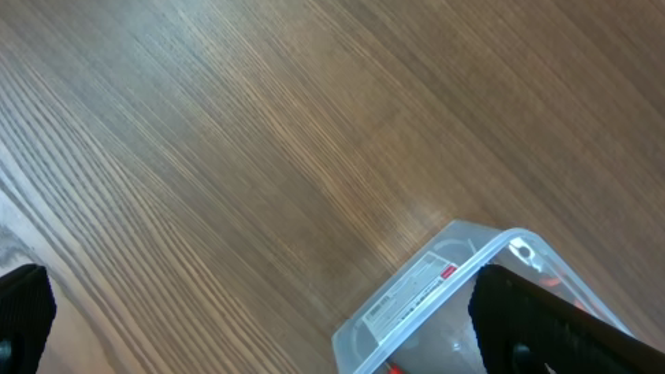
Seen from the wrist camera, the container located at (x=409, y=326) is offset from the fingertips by 10cm to the right.
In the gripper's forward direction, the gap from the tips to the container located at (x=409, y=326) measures 14cm.
